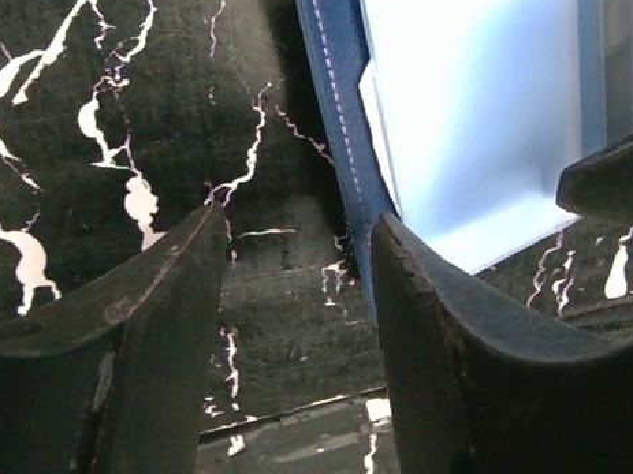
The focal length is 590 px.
Operator: In this image, how far are the gripper's fingertips from the card holder at (520, 30)? Roughly is fine.
Robot: Approx. 3 in
